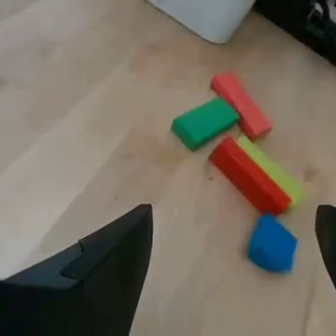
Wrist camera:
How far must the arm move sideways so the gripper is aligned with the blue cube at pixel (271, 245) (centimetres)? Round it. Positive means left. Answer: -4
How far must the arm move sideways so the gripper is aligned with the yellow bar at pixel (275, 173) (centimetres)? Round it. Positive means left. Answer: -5
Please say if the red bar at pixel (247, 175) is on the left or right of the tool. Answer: right
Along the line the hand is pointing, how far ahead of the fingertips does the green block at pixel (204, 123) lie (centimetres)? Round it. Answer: 17
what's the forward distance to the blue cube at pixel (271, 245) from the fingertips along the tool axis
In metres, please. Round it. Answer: 0.10
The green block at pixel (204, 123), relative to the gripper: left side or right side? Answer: left
